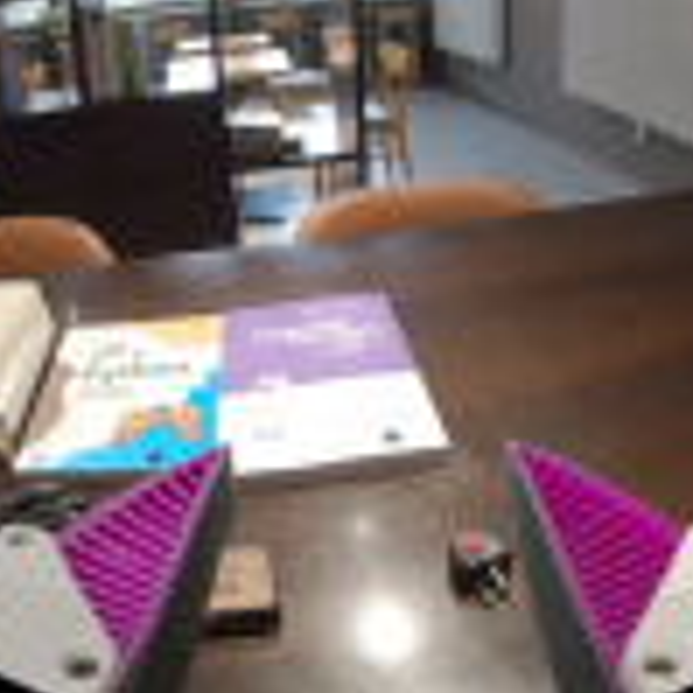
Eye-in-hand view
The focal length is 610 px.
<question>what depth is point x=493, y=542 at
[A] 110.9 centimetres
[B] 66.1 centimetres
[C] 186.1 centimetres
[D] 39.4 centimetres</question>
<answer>[D]</answer>
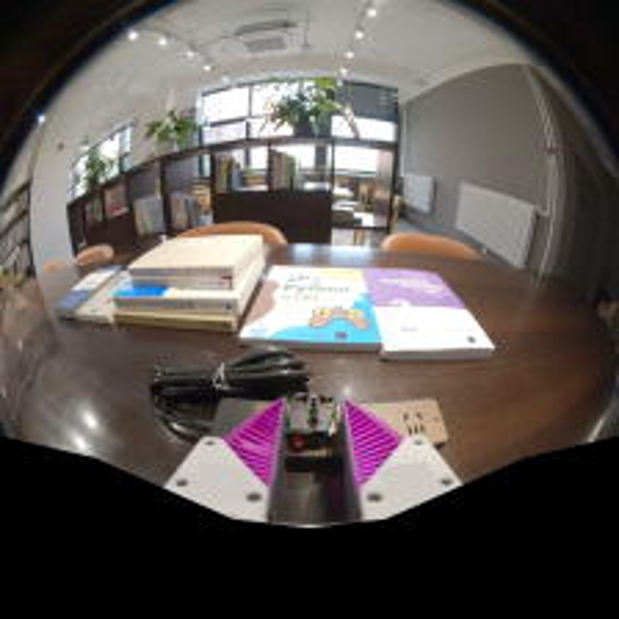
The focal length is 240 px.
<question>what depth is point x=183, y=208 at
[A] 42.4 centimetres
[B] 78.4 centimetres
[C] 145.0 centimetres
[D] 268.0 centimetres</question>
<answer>[C]</answer>
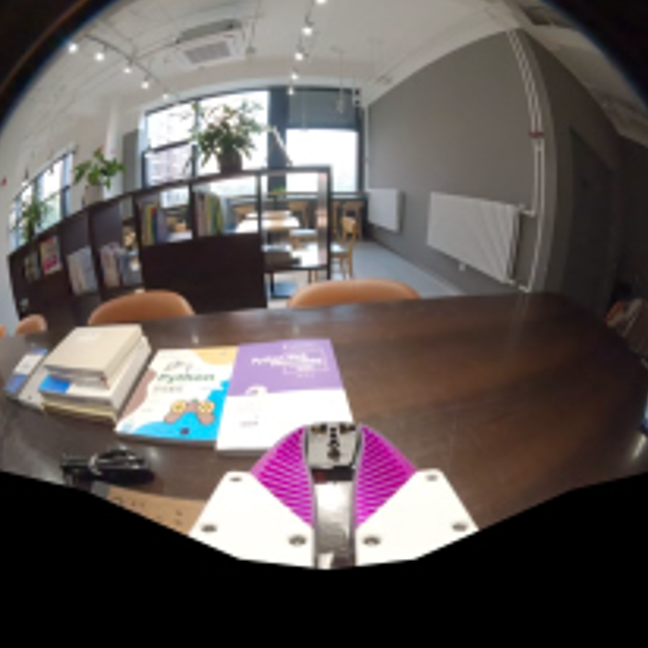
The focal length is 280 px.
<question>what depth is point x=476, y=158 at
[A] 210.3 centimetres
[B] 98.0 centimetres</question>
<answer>[A]</answer>
